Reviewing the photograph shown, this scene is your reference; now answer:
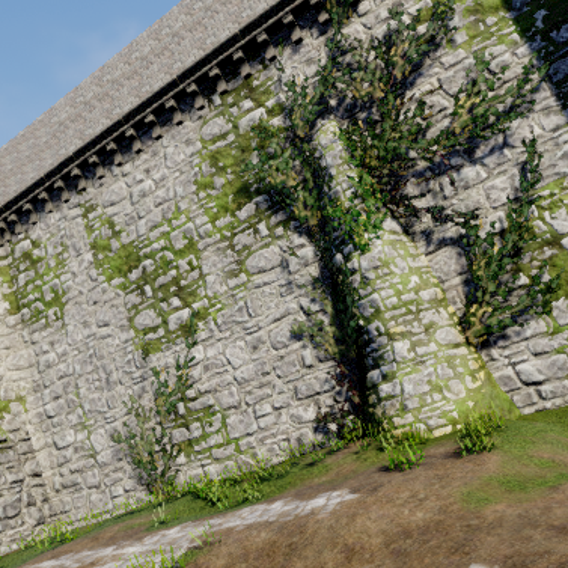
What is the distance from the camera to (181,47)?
16.7m

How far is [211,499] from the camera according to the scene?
13156mm

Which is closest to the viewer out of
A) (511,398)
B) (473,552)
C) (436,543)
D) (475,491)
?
(473,552)

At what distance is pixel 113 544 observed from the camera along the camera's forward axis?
38.1 ft

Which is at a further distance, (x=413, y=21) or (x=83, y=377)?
(x=83, y=377)

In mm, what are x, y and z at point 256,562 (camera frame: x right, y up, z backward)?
(-411, -4391, -7695)

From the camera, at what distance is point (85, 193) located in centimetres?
1914

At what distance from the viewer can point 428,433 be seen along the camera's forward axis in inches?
444

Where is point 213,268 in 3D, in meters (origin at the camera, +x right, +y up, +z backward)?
(-2.32, 0.52, -16.10)

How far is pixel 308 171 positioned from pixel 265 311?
14.7 ft

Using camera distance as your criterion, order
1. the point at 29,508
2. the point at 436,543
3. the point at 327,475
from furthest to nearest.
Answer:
the point at 29,508 > the point at 327,475 > the point at 436,543

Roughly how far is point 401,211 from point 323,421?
6311 mm

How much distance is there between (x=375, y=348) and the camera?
12357mm

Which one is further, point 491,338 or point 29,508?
point 29,508

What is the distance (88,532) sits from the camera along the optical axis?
14.9 metres

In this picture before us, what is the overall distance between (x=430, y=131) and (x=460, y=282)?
4.23 metres

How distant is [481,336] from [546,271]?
221 cm

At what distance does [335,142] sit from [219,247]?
5144 mm

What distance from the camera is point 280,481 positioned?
39.3ft

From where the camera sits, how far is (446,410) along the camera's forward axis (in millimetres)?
11216

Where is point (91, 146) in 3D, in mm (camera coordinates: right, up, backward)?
(-7298, 5236, -18532)

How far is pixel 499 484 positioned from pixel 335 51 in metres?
12.5

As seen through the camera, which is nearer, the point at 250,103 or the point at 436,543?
the point at 436,543
